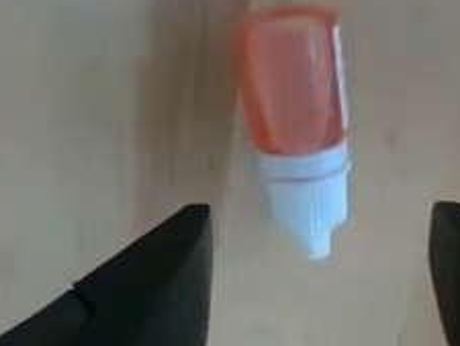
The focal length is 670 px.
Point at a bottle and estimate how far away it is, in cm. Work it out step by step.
Pixel: (291, 54)
Endpoints: (286, 5), (305, 250)
Span in pixels = √((305 − 286)² + (250 − 5)²) = 246 px
Actual span ≈ 4.9 cm
Depth = focal length × actual span / span in pixels = 670 × 4.9 / 246 = 13.3 cm
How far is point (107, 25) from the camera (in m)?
0.130
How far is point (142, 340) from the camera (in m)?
0.068
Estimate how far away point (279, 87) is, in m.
0.123
